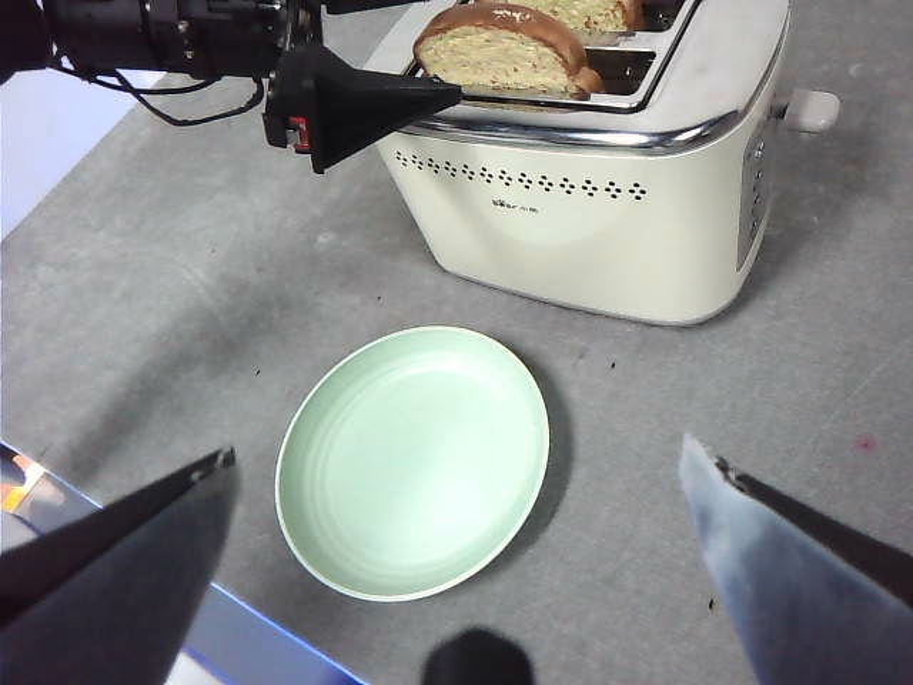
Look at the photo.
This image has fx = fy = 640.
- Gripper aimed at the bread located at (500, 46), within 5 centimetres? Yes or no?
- no
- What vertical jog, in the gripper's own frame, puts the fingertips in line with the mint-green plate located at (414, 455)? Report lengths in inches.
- Move the gripper 6.8 inches down.
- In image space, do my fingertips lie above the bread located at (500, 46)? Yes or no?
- No.
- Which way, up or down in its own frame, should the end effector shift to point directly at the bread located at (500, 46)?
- You'd move up.
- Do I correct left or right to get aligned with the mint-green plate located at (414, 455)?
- It's left for the mint-green plate located at (414, 455).
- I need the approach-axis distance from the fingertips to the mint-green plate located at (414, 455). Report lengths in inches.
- 11.2 inches or so.
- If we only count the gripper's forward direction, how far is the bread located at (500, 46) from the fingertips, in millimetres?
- 268 millimetres ahead.
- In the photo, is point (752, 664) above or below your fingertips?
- In the photo, point (752, 664) is below the fingertips.
